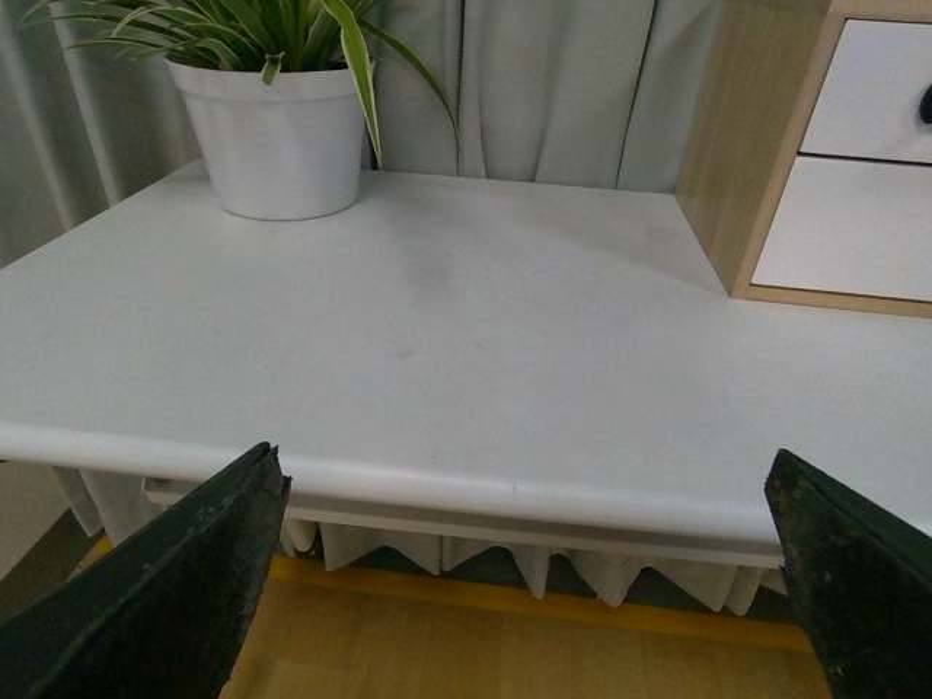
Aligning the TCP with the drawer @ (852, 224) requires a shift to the right.
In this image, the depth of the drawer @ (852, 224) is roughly 42.3 centimeters.
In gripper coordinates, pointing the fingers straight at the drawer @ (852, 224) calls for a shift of 27.4 centimeters right and 6.0 centimeters down.
